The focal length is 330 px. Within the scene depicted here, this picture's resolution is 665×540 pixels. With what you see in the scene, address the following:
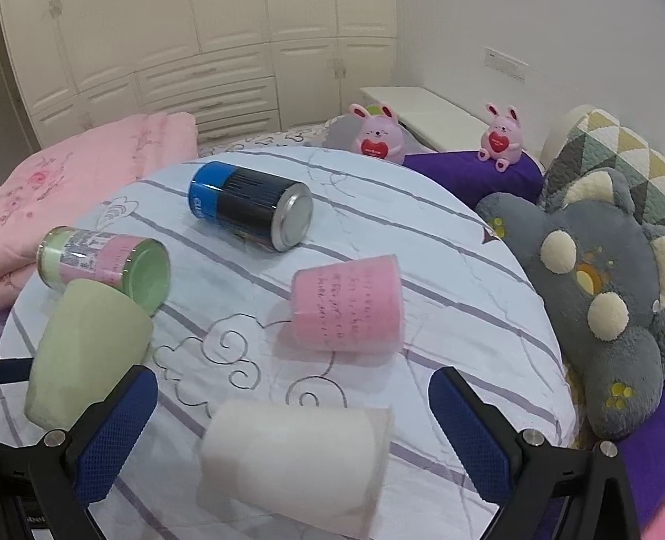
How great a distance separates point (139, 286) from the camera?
22.0 centimetres

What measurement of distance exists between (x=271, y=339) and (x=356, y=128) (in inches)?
44.29

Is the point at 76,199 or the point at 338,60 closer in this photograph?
the point at 76,199

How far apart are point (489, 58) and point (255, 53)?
1.23m

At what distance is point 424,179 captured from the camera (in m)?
0.39

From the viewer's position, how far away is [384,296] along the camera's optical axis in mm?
190

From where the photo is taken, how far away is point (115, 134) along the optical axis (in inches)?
40.17

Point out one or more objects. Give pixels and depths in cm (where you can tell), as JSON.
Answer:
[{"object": "blue-and-black can", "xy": [253, 211], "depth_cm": 26.2}, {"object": "green-and-pink jar", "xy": [108, 261], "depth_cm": 20.2}, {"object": "pink cup", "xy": [348, 304], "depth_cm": 19.0}, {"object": "white cup", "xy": [297, 465], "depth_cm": 11.6}, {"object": "pink quilt", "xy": [87, 164], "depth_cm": 84.3}, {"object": "grey plush toy", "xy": [603, 285]}]

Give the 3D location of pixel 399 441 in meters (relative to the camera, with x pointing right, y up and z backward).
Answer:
(0.043, -0.104, -0.177)

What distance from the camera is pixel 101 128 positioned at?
107.9 cm

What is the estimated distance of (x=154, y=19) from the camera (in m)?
1.15

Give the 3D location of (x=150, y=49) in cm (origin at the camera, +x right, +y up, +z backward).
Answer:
(-94.8, 123.4, -127.0)

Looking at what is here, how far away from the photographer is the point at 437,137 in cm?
107.3

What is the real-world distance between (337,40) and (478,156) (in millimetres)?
1389

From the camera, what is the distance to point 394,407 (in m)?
0.19

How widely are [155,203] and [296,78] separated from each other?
169.8 centimetres

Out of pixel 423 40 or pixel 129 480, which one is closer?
pixel 129 480

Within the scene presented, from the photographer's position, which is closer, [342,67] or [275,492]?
[275,492]
